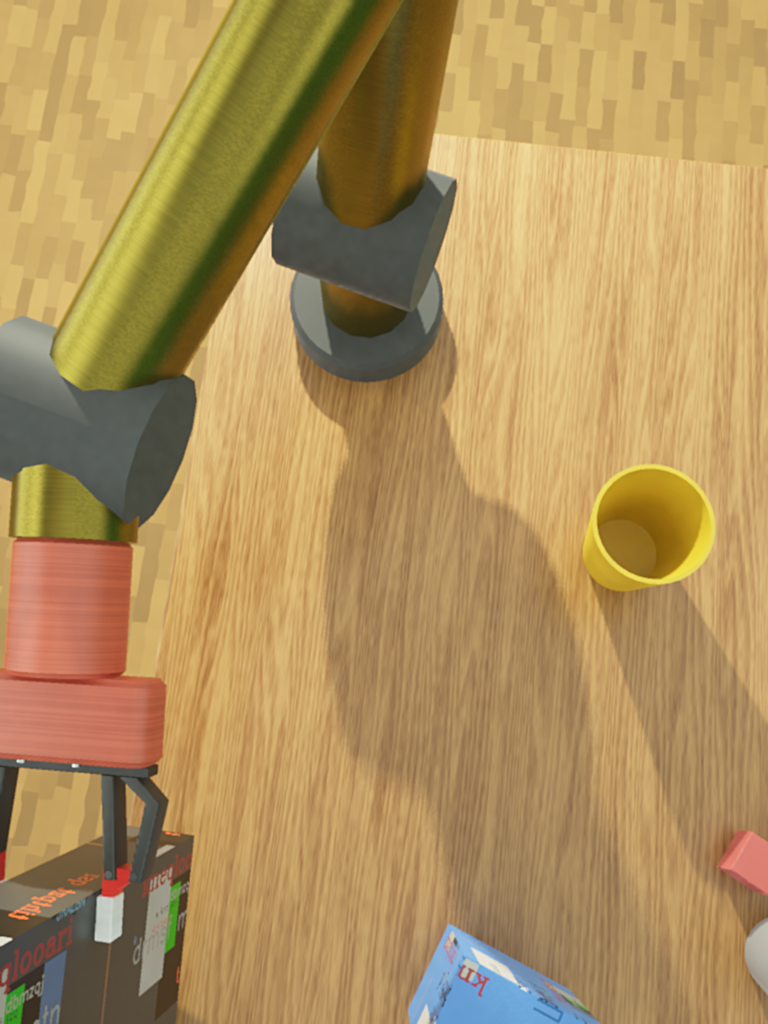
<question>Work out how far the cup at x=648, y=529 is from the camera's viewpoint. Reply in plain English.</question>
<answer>In camera coordinates, the cup at x=648, y=529 has a depth of 85.4 centimetres.</answer>
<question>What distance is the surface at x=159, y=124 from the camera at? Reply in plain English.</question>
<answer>From where the picture was taken, the surface at x=159, y=124 is about 186.6 centimetres away.</answer>
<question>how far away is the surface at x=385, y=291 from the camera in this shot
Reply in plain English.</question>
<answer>From the viewpoint of this photo, the surface at x=385, y=291 is 74.0 centimetres away.</answer>
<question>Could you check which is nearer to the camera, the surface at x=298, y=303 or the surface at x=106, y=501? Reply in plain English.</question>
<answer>When the surface at x=298, y=303 and the surface at x=106, y=501 are compared by distance to the camera, the closer is the surface at x=106, y=501.</answer>
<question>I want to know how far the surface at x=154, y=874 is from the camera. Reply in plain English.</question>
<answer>From where the picture was taken, the surface at x=154, y=874 is about 68.2 centimetres away.</answer>
